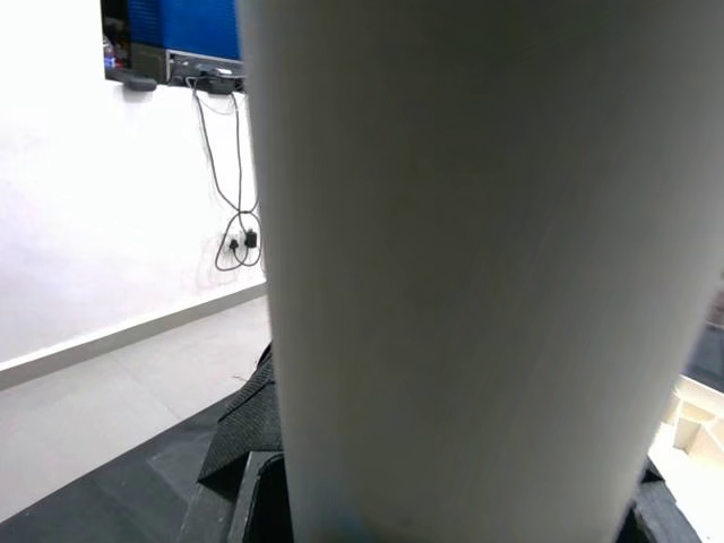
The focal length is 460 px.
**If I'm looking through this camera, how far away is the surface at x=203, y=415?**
Roughly 0.387 m

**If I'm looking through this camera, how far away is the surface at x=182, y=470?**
Roughly 0.340 m

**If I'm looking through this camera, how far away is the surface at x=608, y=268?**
Roughly 0.047 m

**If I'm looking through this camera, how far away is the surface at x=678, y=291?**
Roughly 0.049 m

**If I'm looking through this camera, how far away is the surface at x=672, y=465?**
Roughly 0.400 m

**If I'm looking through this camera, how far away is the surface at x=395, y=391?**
Roughly 0.053 m

